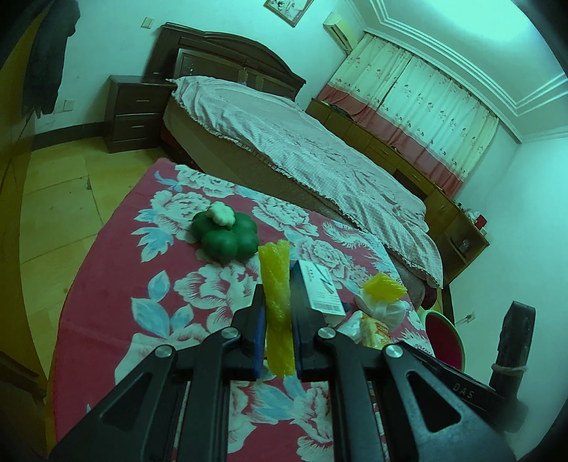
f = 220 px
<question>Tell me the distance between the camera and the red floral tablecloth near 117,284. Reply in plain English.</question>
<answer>The distance between the lens and the red floral tablecloth near 117,284 is 6.8 inches.</answer>
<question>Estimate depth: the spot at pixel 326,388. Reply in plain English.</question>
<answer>The spot at pixel 326,388 is at a depth of 7.7 inches.</answer>
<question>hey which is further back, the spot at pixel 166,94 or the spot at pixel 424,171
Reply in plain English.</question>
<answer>Ranking the spot at pixel 166,94 and the spot at pixel 424,171 by depth, the farther comes out as the spot at pixel 424,171.</answer>
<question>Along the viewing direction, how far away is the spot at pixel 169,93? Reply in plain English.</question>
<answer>The spot at pixel 169,93 lies at roughly 43.7 inches from the camera.</answer>
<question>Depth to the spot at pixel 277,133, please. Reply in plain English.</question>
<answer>The camera sees the spot at pixel 277,133 at a depth of 42.3 inches.</answer>
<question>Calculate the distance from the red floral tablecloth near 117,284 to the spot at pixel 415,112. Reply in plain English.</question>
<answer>The distance separating the red floral tablecloth near 117,284 and the spot at pixel 415,112 is roughly 144.8 inches.</answer>
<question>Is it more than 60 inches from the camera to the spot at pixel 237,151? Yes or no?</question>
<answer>No</answer>
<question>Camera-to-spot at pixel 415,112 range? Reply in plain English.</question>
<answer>The spot at pixel 415,112 lies at roughly 96.1 inches from the camera.</answer>
